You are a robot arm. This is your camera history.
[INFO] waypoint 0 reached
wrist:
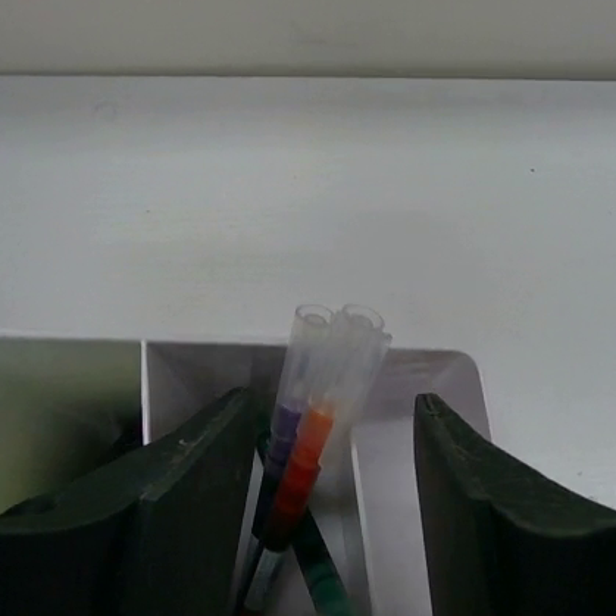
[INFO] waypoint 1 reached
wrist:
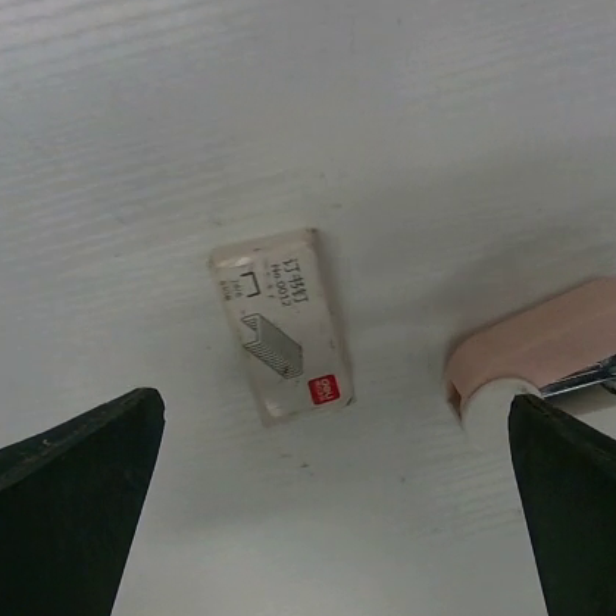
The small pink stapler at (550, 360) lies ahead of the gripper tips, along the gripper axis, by 2 centimetres.
